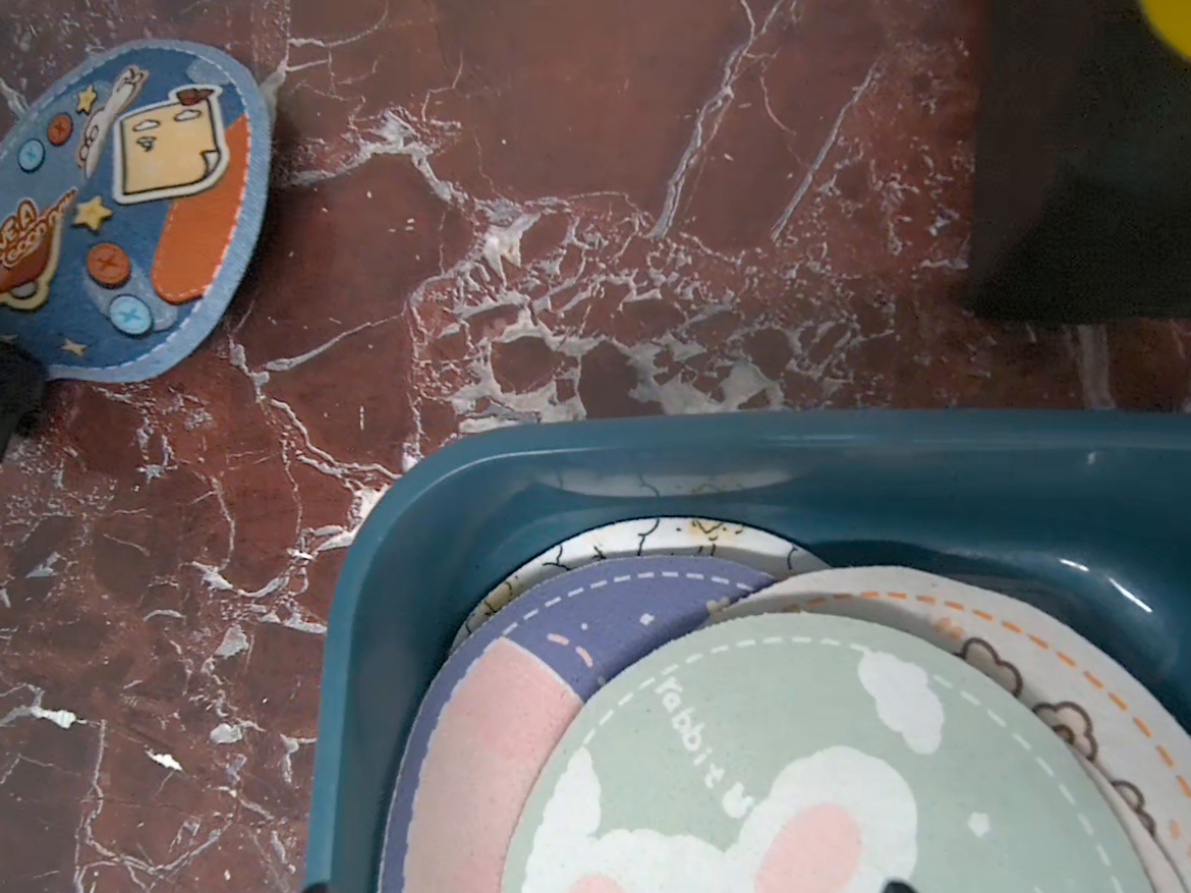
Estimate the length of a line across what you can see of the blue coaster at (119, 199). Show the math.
Physical span ≈ 12.9 cm
Edges: (45, 364), (197, 45)
Span in pixels = √((197 − 45)² + (364 − 45)²) = 353 px
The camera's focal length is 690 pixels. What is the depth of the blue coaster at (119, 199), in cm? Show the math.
Depth = focal length × physical span / span in pixels = 690 × 12.9 / 353 = 25.2 cm
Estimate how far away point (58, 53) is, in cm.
30.8
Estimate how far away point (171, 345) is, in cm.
25.5
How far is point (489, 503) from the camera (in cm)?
19.7
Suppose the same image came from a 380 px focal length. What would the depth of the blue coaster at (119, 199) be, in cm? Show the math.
Depth = focal length × physical span / span in pixels = 380 × 12.9 / 353 = 13.9 cm
